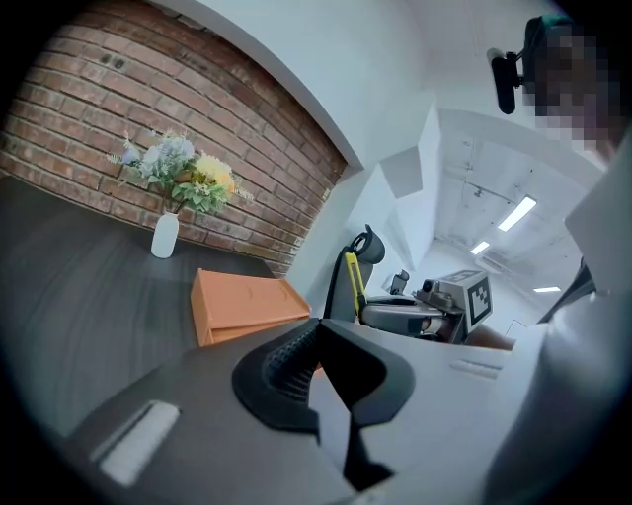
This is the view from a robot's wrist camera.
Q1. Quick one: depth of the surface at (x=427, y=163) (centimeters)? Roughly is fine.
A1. I'd estimate 70 cm.

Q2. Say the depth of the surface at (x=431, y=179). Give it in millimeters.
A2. Around 1636 mm.

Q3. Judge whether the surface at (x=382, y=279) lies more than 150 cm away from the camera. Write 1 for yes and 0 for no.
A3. 1

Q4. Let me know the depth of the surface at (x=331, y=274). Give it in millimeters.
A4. Depth: 789 mm.

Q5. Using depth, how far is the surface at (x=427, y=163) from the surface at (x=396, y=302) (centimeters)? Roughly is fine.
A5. About 95 cm.

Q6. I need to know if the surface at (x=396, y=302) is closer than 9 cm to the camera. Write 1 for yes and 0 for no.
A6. 0

